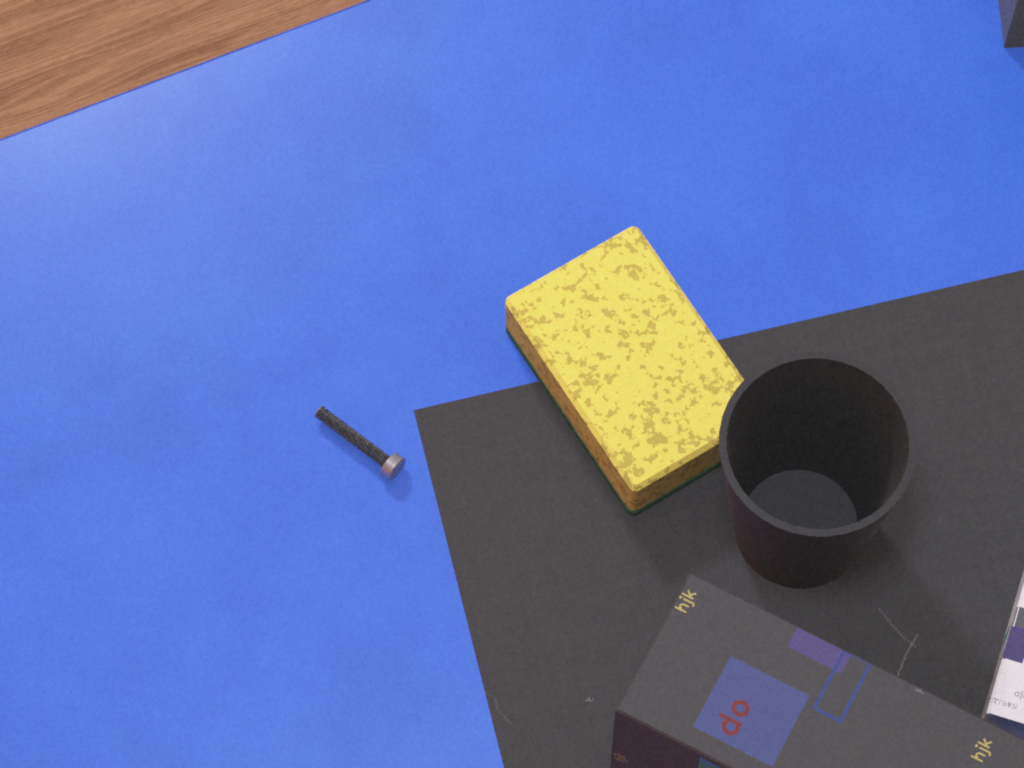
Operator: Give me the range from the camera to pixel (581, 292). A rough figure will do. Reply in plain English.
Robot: The camera is separated from pixel (581, 292) by 1.4 m.
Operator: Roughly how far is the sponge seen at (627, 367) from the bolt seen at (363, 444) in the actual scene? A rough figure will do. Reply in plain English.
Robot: Straight-line distance, the sponge seen at (627, 367) to the bolt seen at (363, 444): 0.1 m.
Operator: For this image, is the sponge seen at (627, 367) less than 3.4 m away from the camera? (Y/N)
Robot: Y
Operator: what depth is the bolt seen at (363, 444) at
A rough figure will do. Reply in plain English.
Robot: The bolt seen at (363, 444) has a depth from the camera of 1.4 m.
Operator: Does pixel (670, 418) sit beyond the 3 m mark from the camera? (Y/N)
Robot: N
